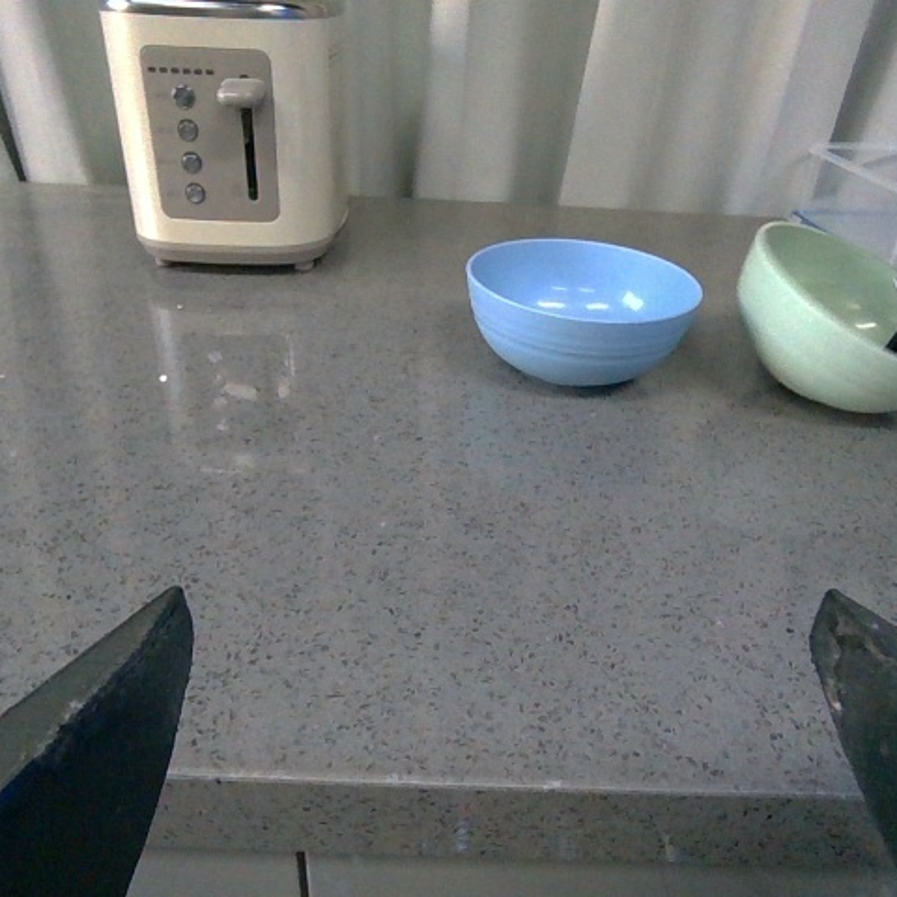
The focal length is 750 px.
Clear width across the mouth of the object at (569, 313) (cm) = 12.9 centimeters
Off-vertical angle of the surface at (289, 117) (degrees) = 0 deg
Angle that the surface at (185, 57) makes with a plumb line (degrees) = 2 deg
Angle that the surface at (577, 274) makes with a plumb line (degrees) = 19 deg
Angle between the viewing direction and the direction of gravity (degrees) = 58 deg
